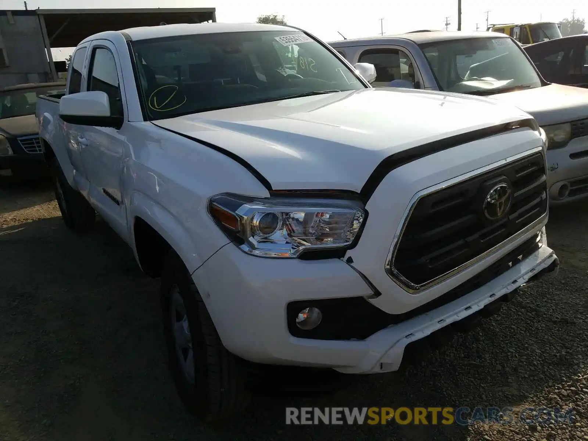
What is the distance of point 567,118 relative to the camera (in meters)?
4.19

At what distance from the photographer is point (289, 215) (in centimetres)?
182

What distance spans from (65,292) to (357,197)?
291 cm

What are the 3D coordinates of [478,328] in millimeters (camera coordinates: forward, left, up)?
(2941, -1046, -611)

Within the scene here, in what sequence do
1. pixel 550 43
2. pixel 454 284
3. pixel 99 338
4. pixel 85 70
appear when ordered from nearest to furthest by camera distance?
1. pixel 454 284
2. pixel 99 338
3. pixel 85 70
4. pixel 550 43

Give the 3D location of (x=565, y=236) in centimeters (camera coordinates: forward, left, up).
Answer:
(417, -218, -13)

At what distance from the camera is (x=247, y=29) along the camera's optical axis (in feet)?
11.8

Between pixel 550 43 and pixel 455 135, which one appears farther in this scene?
pixel 550 43

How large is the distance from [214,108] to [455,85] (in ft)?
9.72

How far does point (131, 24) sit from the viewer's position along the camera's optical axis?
19.0m

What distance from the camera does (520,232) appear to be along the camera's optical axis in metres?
2.29

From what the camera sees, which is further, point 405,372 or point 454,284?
point 405,372

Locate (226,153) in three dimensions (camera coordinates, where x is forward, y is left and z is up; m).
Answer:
(2.04, 0.27, 0.26)

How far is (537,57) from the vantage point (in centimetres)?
721

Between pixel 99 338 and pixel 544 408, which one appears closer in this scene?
pixel 544 408

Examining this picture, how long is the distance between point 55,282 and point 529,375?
134 inches

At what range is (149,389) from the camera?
2.67 metres

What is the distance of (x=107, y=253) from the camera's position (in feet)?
15.3

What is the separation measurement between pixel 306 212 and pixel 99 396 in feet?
5.28

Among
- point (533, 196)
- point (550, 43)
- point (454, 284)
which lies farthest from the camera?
point (550, 43)

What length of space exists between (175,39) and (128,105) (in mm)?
675

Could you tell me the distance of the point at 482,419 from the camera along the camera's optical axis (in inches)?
89.3

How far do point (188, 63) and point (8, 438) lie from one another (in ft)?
7.21
